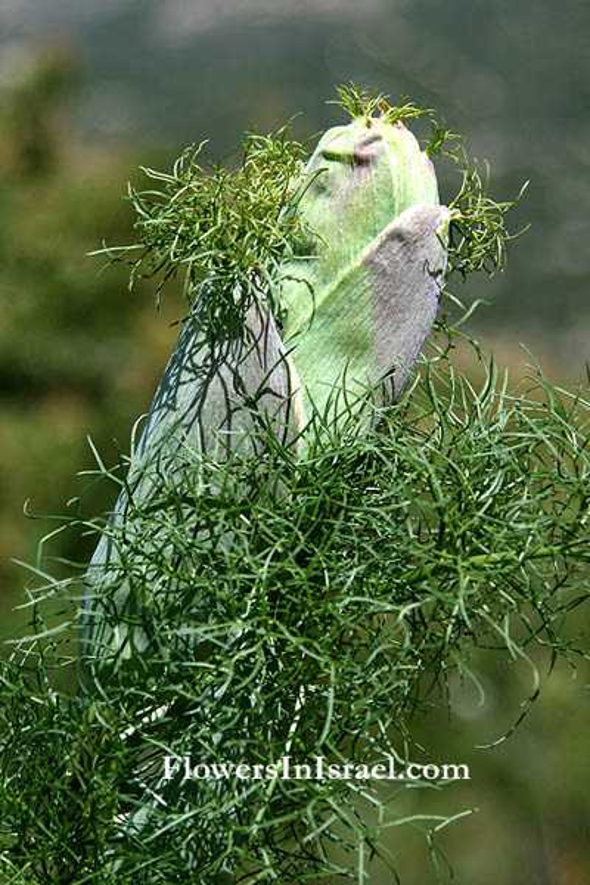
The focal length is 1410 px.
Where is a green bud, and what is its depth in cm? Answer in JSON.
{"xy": [363, 263], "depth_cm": 38.3}
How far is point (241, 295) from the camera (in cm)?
37.4
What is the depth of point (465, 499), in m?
0.379
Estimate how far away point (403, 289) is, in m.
0.387
